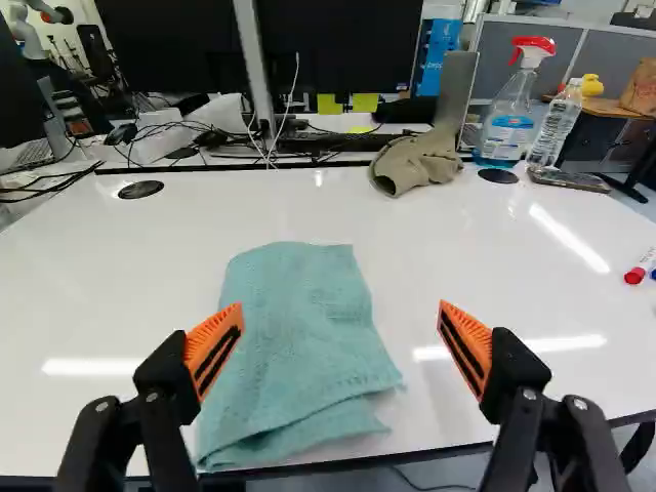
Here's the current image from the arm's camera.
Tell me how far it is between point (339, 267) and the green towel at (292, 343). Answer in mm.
120
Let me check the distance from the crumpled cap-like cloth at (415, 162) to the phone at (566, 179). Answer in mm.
335
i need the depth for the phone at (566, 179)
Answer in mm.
533
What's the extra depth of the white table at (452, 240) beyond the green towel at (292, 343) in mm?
160
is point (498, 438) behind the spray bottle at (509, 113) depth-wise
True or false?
False
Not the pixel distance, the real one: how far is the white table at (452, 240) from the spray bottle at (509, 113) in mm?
397
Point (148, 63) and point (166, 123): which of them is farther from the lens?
point (166, 123)
